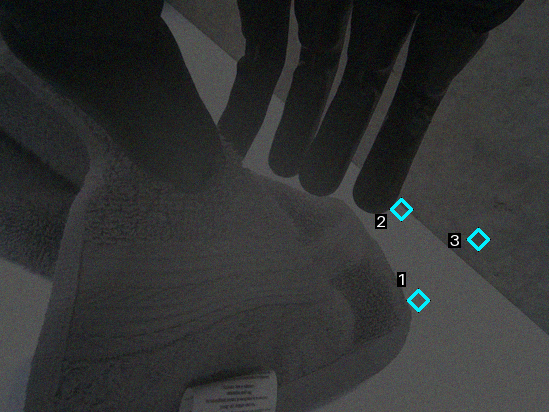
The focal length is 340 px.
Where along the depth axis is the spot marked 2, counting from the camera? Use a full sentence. The spot marked 2 appears at a camera distance of 59.5 centimeters.
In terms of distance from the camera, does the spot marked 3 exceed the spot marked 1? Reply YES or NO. YES.
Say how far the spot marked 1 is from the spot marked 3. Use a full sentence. The real-world distance between the spot marked 1 and the spot marked 3 is approximately 25.9 centimeters.
